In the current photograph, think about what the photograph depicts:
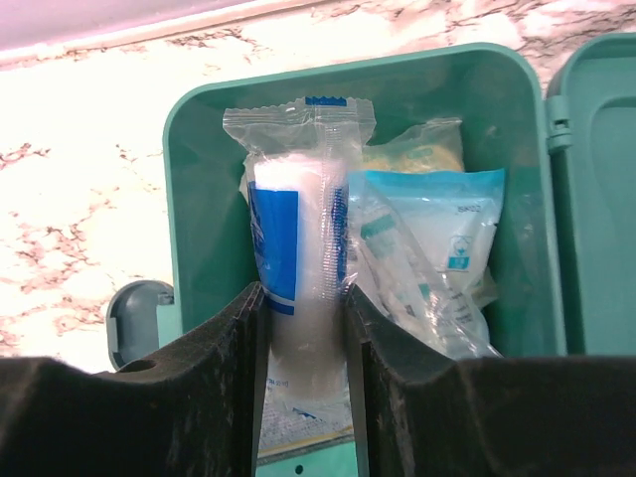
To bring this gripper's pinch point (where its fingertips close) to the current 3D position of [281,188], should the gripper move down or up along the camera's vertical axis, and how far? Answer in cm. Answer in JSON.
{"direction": "up", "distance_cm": 3.7}

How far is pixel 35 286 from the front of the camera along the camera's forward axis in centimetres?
32.6

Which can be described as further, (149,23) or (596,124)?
(149,23)

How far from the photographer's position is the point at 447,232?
7.51 inches

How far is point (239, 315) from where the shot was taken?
0.11 m

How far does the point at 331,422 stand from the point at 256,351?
4.99 inches

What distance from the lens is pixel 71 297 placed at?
0.32 m

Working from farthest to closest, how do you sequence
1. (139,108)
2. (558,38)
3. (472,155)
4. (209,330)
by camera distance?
(139,108) → (558,38) → (472,155) → (209,330)

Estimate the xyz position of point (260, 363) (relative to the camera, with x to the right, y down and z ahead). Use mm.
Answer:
(-19, 38, 123)

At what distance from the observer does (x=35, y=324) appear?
1.066 feet

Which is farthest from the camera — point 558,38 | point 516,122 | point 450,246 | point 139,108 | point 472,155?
point 139,108

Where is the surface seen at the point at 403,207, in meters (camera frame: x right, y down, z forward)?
(0.041, -0.017, 0.195)

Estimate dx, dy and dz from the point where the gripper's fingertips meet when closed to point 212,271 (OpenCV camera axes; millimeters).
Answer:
(-51, -4, 53)

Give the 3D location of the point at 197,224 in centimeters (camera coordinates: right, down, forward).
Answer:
(-6.1, -0.8, 19.1)

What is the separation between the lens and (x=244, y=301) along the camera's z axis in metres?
0.12

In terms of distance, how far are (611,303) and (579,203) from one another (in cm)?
4.5

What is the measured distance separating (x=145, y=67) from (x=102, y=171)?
9.2 cm

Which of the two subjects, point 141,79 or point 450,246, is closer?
point 450,246

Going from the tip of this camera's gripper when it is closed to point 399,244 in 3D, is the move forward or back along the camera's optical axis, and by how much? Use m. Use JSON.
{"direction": "forward", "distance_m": 0.043}

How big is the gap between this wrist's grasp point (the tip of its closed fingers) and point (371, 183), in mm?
75

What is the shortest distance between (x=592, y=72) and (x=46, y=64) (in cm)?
39.4

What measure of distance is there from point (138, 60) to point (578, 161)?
31.9cm

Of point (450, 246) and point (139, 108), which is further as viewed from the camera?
point (139, 108)

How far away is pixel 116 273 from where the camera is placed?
0.31 meters

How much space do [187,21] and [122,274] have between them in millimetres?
209

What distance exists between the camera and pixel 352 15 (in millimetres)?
287

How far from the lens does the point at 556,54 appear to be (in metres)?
0.26
